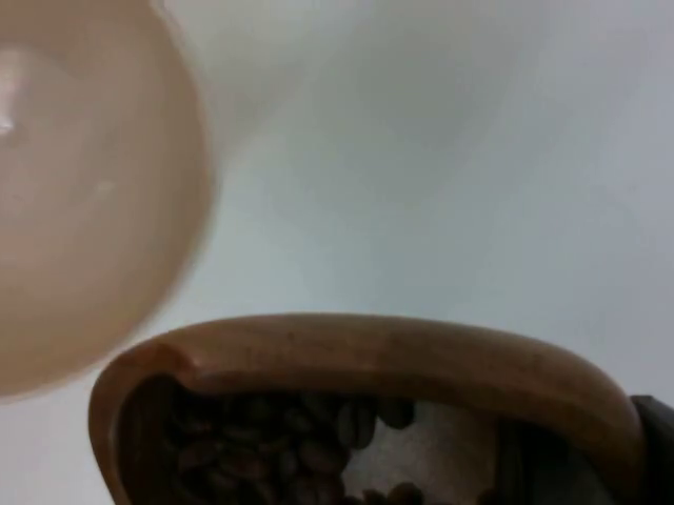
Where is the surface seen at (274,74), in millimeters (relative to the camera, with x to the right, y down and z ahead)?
(-30, -97, 316)

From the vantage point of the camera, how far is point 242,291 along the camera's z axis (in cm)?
32.9

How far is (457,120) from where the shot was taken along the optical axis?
0.32 meters

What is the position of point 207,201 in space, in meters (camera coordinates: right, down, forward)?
(-0.064, -0.035, 0.323)

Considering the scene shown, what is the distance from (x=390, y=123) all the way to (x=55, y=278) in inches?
7.28

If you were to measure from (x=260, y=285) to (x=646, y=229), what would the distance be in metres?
0.20

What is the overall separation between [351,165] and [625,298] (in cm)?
15.8

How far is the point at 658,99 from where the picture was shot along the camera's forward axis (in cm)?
32.2

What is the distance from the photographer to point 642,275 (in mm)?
334

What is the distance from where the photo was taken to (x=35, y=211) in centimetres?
32.1

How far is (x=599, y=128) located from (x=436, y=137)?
0.08 meters

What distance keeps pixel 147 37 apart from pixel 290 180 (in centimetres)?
9.6

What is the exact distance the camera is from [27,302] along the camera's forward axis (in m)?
0.33

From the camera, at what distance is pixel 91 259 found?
32.4cm

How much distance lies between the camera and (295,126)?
319 millimetres

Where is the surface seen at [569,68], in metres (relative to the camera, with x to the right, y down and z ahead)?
(0.115, -0.100, 0.319)

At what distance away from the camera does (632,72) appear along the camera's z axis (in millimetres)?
320

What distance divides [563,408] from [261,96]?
24.6cm
